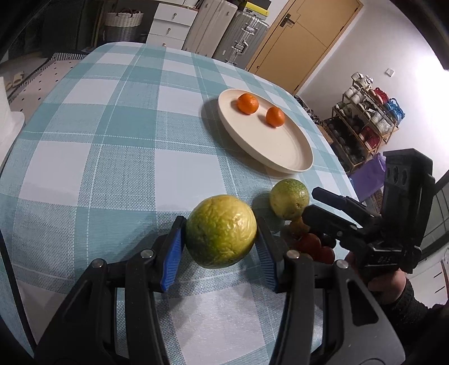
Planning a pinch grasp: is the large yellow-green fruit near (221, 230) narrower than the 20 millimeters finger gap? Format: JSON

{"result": false}

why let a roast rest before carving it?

So it keeps its juices

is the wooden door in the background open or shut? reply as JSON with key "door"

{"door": "shut"}

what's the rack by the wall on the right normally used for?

Storing shoes

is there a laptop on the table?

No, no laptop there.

